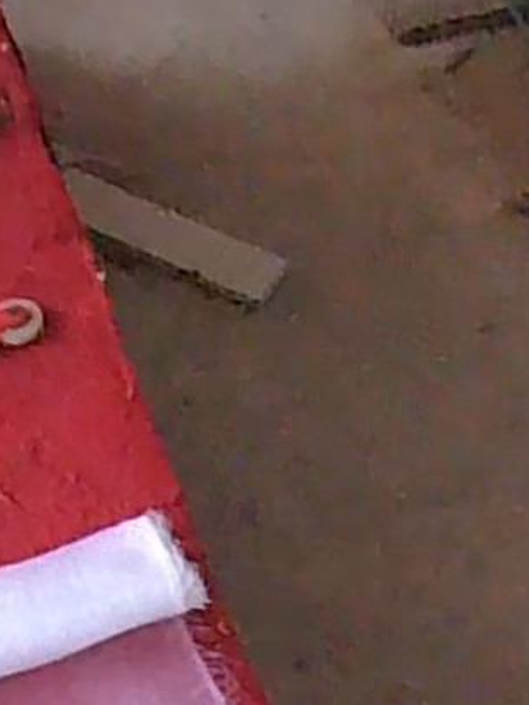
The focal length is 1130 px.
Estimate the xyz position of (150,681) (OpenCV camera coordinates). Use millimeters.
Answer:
(-59, 170, 566)

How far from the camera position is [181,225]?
74.99 inches

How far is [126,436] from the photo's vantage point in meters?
0.69

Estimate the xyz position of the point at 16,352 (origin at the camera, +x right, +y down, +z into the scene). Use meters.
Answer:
(-0.155, 0.000, 0.700)

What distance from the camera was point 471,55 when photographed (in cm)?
221.8

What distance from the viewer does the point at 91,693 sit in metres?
0.56

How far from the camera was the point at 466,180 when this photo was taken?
2149 millimetres

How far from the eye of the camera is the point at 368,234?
2168mm

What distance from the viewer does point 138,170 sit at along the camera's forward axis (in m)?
2.17

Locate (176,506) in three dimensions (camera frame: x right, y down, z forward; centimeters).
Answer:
(-5.3, 9.2, 66.5)

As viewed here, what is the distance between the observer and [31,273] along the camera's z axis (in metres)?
0.74

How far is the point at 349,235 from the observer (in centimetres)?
217.7
